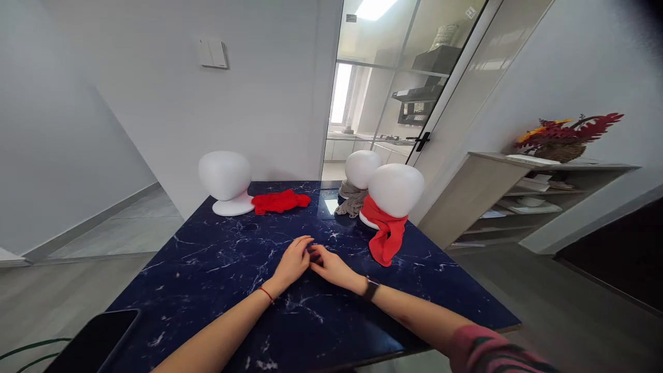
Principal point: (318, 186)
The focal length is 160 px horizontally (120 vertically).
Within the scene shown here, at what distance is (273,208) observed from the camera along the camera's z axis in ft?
2.055

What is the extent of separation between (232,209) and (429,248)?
27.23 inches

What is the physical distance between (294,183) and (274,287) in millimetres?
632

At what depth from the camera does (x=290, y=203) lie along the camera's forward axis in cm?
64.9

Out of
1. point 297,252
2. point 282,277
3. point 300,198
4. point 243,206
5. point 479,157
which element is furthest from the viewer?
point 479,157

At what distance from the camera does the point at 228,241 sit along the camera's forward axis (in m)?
0.485

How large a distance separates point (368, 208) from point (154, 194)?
8.466 feet

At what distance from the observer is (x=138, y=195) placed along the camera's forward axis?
2.009 meters

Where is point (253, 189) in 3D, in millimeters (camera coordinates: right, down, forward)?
(-322, 18, 799)

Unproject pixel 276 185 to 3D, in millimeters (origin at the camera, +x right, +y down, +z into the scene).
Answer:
(-218, -13, 845)

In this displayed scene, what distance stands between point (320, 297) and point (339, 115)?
367.3cm

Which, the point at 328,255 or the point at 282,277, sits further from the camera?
the point at 328,255

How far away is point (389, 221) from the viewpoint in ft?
1.669

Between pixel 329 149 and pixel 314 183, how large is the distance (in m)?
2.523

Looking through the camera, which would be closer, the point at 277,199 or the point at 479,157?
the point at 277,199

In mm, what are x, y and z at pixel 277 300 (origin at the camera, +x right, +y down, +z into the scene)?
(-87, 321, 342)

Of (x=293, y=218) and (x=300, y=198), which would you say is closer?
(x=293, y=218)

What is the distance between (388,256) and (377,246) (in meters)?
0.042

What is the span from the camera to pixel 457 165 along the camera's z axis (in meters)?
1.075

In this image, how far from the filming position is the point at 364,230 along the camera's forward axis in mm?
559

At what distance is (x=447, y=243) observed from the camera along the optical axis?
1314mm

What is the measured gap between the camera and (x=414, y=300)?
0.988 ft

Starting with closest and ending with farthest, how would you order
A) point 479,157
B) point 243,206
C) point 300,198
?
1. point 243,206
2. point 300,198
3. point 479,157
